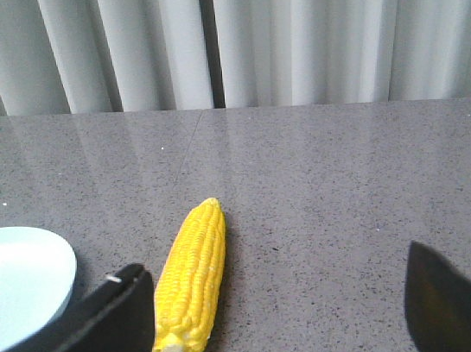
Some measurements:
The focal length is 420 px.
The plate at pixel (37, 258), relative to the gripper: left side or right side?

The plate at pixel (37, 258) lies to the gripper's left.

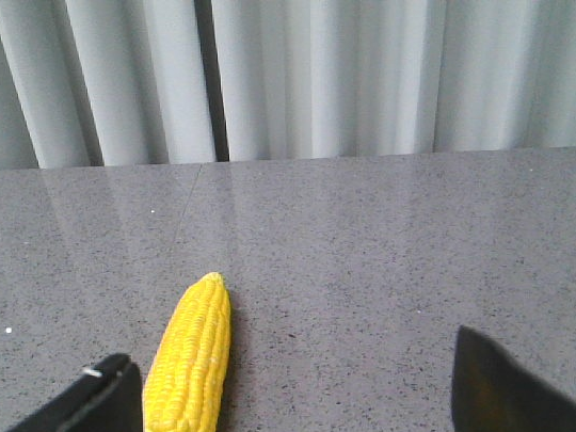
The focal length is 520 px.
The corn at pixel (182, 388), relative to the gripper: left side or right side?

The corn at pixel (182, 388) lies to the gripper's left.

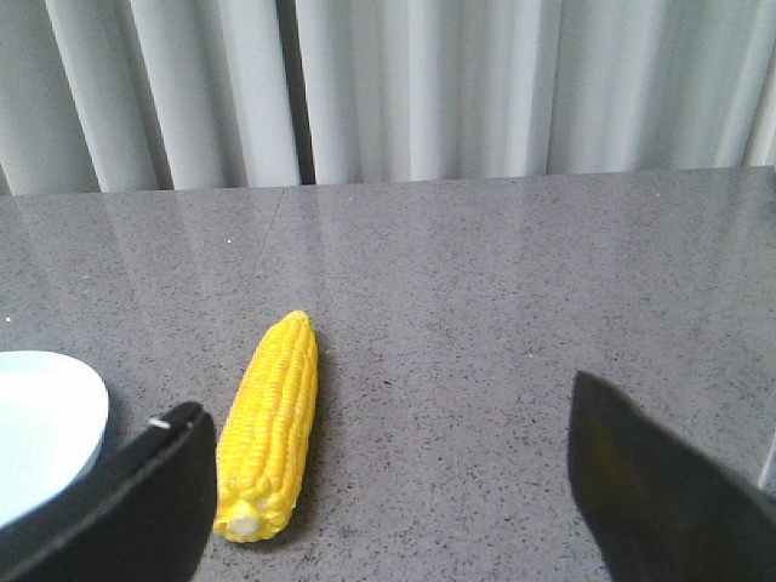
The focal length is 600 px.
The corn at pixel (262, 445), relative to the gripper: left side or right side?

The corn at pixel (262, 445) lies to the gripper's left.

